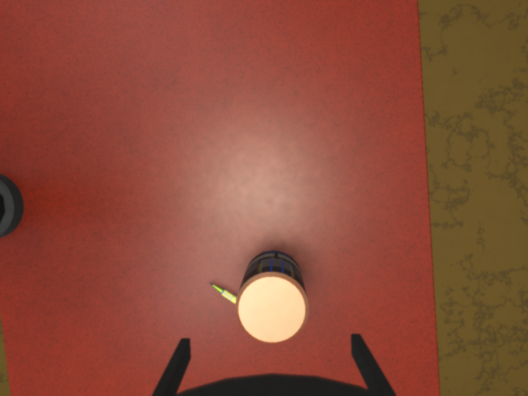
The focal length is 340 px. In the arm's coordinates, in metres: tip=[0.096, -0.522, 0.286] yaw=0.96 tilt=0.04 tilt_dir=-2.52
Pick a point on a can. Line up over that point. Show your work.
Can: at (272, 298)
Going straight down, the gripper lands at: (275, 231)
Gap right in the picture ~ -0.004 m
Gap up in the picture ~ -0.050 m
Picture right, in the arm's axes = (cos(yaw), sin(yaw)) = (cos(0.96), sin(0.96)) = (0.574, 0.819)
Picture up, in the arm's axes = (-sin(yaw), cos(yaw)) = (-0.819, 0.574)
Move = gap right * picture right + gap up * picture up = -0.004 * (0.574, 0.819) + (-0.050) * (-0.819, 0.574) = (0.039, -0.032) m
Goal = tip + move = (0.096, -0.522) + (0.039, -0.032) = (0.135, -0.554) m
Length of the move = sqrt(0.039**2 + (-0.032)**2) = 0.050 m
Already lined up (within 0.02 m)? 0.050 >= 0.02, so no
